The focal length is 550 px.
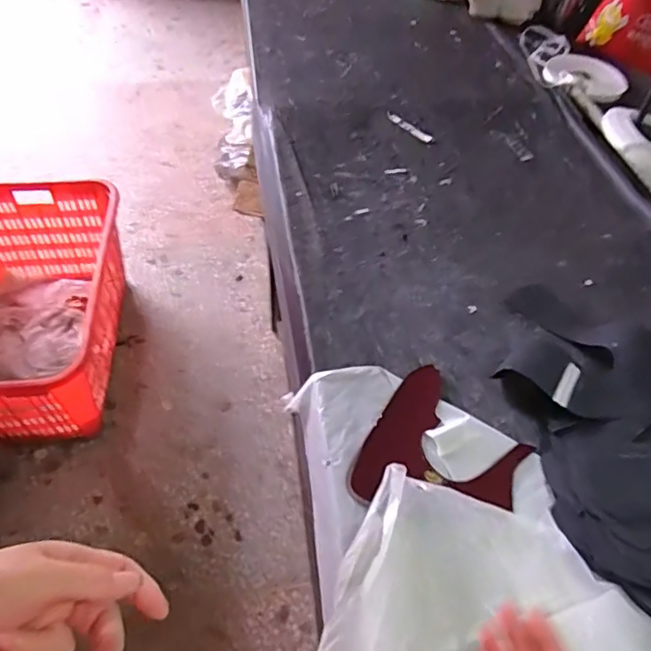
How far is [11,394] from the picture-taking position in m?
1.094

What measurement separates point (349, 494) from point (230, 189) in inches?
63.21

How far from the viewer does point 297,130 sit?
96.3 cm

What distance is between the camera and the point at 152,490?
1.292 m

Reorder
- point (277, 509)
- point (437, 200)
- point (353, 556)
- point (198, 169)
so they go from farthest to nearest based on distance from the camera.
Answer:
point (198, 169), point (277, 509), point (437, 200), point (353, 556)

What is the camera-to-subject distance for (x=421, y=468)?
619 mm

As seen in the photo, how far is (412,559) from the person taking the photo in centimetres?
54.7

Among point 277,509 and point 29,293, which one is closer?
point 277,509

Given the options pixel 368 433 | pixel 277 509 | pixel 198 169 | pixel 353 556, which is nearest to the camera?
pixel 353 556

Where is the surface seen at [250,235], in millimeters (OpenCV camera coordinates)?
(-246, -298, 1811)

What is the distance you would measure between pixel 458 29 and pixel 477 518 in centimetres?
113.7

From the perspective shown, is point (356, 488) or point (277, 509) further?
point (277, 509)

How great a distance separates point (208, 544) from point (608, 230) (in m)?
1.007

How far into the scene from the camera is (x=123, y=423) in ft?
4.585

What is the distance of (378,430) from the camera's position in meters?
0.627

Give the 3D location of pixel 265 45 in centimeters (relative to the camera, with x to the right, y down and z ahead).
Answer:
(-12.9, -60.5, 116.1)

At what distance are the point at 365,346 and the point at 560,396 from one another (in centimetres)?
23.7

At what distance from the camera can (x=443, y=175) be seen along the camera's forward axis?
0.921 m

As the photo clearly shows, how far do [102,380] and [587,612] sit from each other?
44.66 inches

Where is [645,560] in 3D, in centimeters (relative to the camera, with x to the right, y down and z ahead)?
(29.7, 21.8, 51.7)

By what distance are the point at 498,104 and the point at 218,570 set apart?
1106mm

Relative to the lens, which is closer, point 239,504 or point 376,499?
point 376,499

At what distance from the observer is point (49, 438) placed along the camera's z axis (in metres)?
1.347
